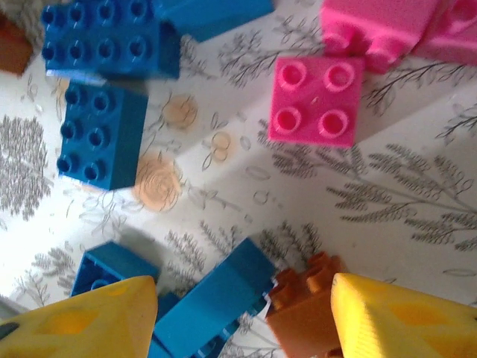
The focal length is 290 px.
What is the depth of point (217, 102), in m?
0.137
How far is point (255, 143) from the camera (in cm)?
13.3
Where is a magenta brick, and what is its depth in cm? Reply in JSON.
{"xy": [317, 89], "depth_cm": 10.4}
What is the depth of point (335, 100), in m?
0.103
